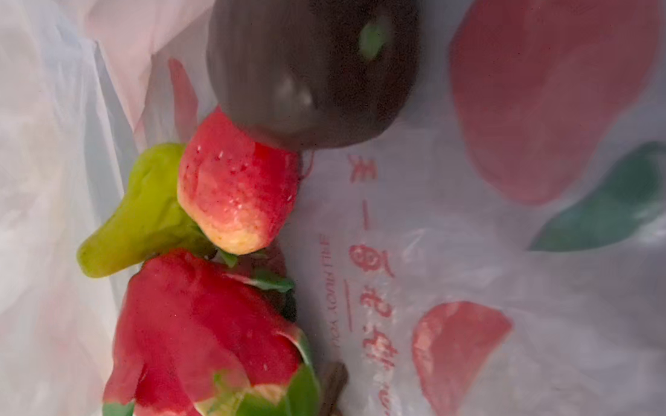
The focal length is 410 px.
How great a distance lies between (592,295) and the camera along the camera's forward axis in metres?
0.12

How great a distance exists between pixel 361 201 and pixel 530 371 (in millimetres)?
79

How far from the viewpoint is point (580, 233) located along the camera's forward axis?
4.59 inches

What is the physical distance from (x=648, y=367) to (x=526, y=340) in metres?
0.03

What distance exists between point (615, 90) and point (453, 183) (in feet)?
0.15

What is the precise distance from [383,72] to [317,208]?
0.09 m

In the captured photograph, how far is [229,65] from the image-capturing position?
112 millimetres

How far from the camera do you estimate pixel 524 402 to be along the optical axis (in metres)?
0.14

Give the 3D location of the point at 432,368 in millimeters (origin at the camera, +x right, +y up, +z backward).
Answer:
(39, -61, -168)

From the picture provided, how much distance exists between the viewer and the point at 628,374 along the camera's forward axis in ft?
0.40

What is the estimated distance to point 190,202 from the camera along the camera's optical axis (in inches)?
7.10

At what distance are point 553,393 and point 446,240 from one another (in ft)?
0.18

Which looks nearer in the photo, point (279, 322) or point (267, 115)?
point (267, 115)

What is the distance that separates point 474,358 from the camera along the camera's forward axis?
0.15m

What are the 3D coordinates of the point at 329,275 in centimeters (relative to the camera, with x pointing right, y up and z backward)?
(-0.3, -3.1, -19.8)

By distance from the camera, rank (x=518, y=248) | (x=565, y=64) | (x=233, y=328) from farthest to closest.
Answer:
(x=233, y=328), (x=518, y=248), (x=565, y=64)

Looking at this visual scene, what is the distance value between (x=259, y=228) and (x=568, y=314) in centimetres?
11.1

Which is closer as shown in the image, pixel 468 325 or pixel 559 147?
pixel 559 147

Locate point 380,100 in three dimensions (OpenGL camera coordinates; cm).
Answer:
(1.2, 2.7, -11.5)

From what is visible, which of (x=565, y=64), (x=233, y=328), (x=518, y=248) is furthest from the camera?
(x=233, y=328)

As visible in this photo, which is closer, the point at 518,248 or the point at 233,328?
the point at 518,248

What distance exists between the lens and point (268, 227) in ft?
0.59

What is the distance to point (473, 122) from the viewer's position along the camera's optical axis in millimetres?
126
